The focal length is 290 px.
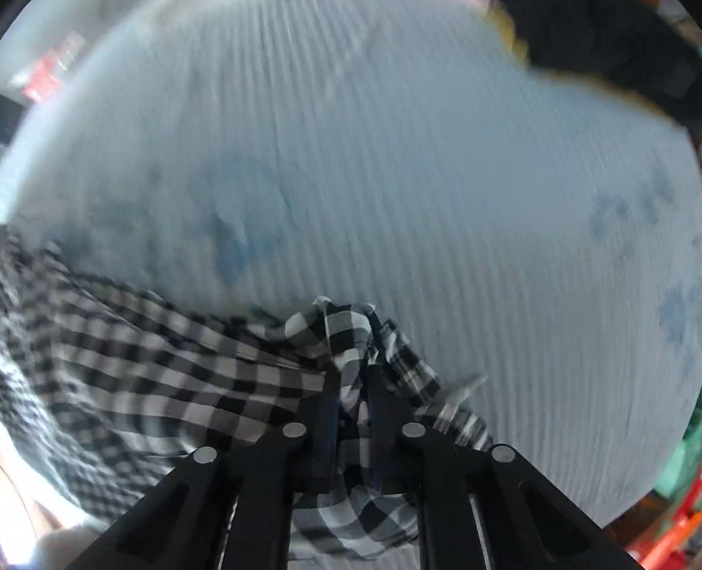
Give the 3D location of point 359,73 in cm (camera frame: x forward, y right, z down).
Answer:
(14.8, 0.5, -13.3)

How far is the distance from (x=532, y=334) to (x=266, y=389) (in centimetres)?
14.0

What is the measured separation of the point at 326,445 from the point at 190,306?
122 mm

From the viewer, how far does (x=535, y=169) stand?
0.14 metres

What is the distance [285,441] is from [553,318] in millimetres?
149

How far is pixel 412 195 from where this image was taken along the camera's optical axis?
143 mm

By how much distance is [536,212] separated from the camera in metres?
0.14

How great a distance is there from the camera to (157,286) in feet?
0.50

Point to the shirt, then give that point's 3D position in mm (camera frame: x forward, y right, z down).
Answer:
[171, 367], at (120, -89, 40)

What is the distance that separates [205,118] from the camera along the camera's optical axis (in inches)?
6.09

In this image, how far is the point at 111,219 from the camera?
0.520 feet

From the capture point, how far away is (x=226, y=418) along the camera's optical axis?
0.350ft

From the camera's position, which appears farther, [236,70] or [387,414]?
[236,70]

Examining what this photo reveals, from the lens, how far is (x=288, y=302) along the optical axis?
14.6 centimetres

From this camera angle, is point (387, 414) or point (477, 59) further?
point (477, 59)

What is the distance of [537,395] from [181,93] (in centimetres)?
31.6

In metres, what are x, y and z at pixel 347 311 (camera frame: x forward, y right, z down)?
(0.120, -0.002, 0.011)

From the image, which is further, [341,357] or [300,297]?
[300,297]
